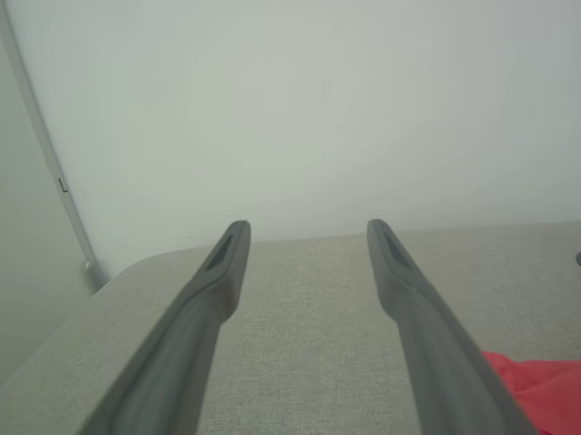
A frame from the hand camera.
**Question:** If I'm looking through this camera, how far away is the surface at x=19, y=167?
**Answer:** 65.6 centimetres

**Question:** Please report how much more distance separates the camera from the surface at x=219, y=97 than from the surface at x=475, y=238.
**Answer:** 19.7 centimetres

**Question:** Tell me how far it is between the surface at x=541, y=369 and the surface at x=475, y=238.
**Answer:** 27.2 centimetres

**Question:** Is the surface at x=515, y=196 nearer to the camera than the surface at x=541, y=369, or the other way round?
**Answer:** The surface at x=541, y=369

